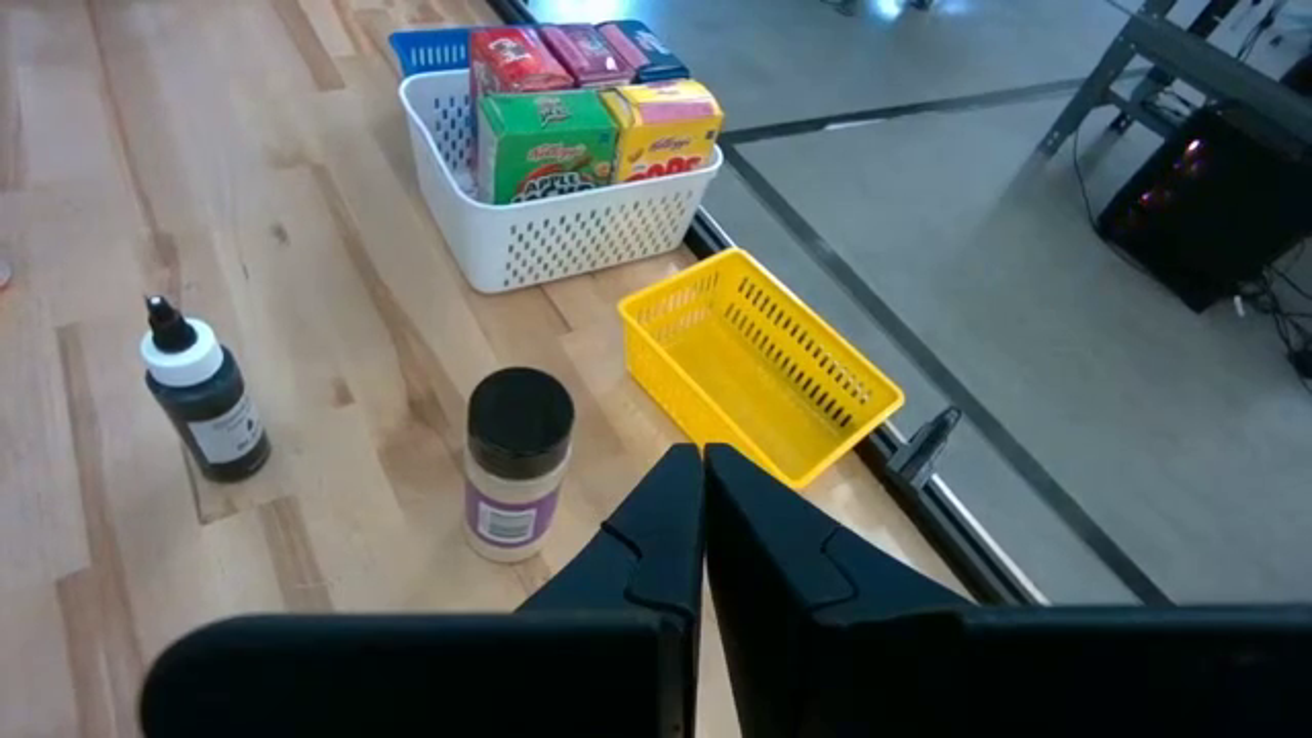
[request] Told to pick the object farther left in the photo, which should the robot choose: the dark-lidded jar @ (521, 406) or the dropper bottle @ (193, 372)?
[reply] the dropper bottle
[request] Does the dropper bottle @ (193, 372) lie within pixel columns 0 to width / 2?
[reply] yes
